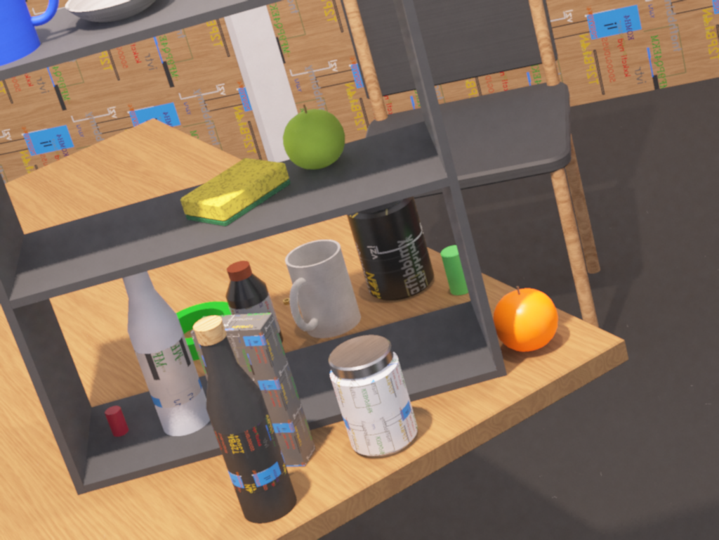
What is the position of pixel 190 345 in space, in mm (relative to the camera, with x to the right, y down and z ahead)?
(-218, 97, 2052)

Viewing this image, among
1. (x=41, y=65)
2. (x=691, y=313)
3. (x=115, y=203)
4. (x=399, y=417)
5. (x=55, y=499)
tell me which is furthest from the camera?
(x=691, y=313)

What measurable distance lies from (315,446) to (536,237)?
2.087 meters

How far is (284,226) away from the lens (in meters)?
1.724

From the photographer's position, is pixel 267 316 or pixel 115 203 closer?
pixel 267 316

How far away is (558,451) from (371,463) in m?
1.313

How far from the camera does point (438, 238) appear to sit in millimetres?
3948

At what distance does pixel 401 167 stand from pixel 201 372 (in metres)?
0.431

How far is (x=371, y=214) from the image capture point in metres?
2.010

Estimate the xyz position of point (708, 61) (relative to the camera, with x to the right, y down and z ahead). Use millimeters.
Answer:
(963, -574, 4381)

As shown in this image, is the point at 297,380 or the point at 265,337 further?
the point at 297,380

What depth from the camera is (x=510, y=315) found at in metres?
1.830

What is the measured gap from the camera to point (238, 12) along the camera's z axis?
1.620 m

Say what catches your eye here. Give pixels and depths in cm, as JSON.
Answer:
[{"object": "mug", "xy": [321, 290], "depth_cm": 199.3}, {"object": "cylinder", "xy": [453, 271], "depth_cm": 201.6}]

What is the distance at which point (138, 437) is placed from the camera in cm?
190.0

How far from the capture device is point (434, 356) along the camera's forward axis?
74.44 inches

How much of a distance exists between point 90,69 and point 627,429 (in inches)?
87.53

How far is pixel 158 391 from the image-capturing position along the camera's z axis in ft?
6.086
